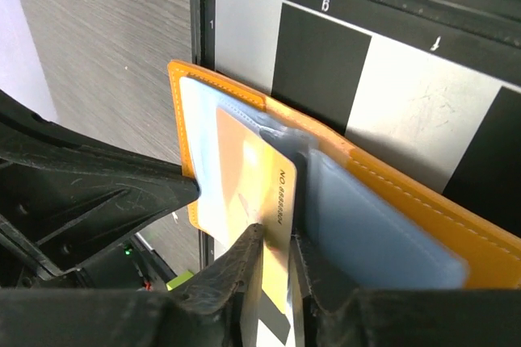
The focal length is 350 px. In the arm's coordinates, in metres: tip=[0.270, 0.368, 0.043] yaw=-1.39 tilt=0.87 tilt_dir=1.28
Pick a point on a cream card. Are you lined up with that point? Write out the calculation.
Cream card: at (249, 178)
Going straight down, the gripper lands at: (275, 234)
Error right in the image ≈ -0.012 m
Error up in the image ≈ 0.024 m
Image right, in the arm's axes = (cos(yaw), sin(yaw)) = (cos(-1.39), sin(-1.39)) = (0.180, -0.984)
Image up, in the arm's axes = (-sin(yaw), cos(yaw)) = (0.984, 0.180)
Move = error right · image right + error up · image up = -0.012 · (0.180, -0.984) + 0.024 · (0.984, 0.180) = (0.021, 0.016) m
New position = tip + move = (0.270, 0.368) + (0.021, 0.016) = (0.291, 0.384) m
Length of the move = √(0.021² + 0.016²) = 0.026 m
Lined up (within 0.02 m)? 0.026 ≥ 0.02, so no
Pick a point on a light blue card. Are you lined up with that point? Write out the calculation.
Light blue card: at (376, 227)
Going straight down, the gripper lands at: (275, 234)
Error right in the image ≈ 0.049 m
Error up in the image ≈ 0.032 m
Image right, in the arm's axes = (cos(yaw), sin(yaw)) = (cos(-1.39), sin(-1.39)) = (0.180, -0.984)
Image up, in the arm's axes = (-sin(yaw), cos(yaw)) = (0.984, 0.180)
Move = error right · image right + error up · image up = 0.049 · (0.180, -0.984) + 0.032 · (0.984, 0.180) = (0.040, -0.042) m
New position = tip + move = (0.270, 0.368) + (0.040, -0.042) = (0.310, 0.326) m
Length of the move = √(0.040² + (-0.042)²) = 0.058 m
Lined up (within 0.02 m)? 0.058 ≥ 0.02, so no
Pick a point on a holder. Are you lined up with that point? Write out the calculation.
Holder: at (455, 234)
Going straight down, the gripper lands at: (275, 234)
Error right in the image ≈ 0.069 m
Error up in the image ≈ 0.037 m
Image right, in the arm's axes = (cos(yaw), sin(yaw)) = (cos(-1.39), sin(-1.39)) = (0.180, -0.984)
Image up, in the arm's axes = (-sin(yaw), cos(yaw)) = (0.984, 0.180)
Move = error right · image right + error up · image up = 0.069 · (0.180, -0.984) + 0.037 · (0.984, 0.180) = (0.049, -0.061) m
New position = tip + move = (0.270, 0.368) + (0.049, -0.061) = (0.319, 0.307) m
Length of the move = √(0.049² + (-0.061)²) = 0.078 m
Lined up (within 0.02 m)? 0.078 ≥ 0.02, so no
